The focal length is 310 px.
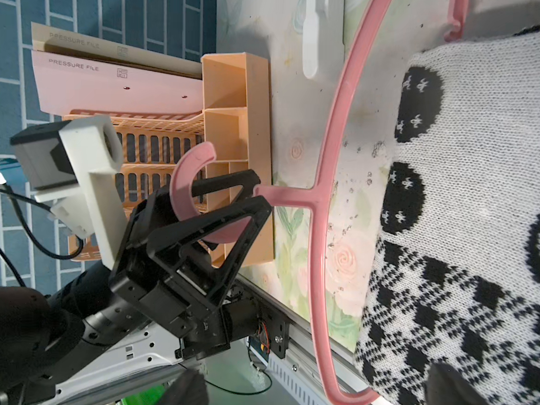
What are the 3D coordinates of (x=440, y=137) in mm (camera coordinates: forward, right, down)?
(221, 129, -46)

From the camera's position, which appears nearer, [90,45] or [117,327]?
[117,327]

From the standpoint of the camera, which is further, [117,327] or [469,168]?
[117,327]

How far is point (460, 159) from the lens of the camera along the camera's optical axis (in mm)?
211

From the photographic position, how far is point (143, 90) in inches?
21.01

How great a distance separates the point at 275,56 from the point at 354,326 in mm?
411

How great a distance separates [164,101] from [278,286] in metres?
0.364

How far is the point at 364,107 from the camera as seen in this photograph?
1.200 feet

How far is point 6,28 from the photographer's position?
0.606 metres

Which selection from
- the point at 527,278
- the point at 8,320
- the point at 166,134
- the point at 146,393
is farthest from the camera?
the point at 146,393

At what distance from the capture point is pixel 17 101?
628mm

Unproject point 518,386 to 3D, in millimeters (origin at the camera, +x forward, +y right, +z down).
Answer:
(193, 168, 116)

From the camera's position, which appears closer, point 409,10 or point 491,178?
point 491,178

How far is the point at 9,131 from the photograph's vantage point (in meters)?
0.628

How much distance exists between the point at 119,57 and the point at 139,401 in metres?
0.786

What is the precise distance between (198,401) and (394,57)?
347mm

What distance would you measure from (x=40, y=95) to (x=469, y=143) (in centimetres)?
62.7

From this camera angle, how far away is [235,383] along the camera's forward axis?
0.696 m

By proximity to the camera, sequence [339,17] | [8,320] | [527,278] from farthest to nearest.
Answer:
[339,17] → [8,320] → [527,278]

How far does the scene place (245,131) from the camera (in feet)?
1.842

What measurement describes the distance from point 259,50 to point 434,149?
0.425 meters

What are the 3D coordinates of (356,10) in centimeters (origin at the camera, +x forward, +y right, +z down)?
(37.3, 10.8, -21.9)

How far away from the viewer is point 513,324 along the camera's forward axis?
19.1 cm
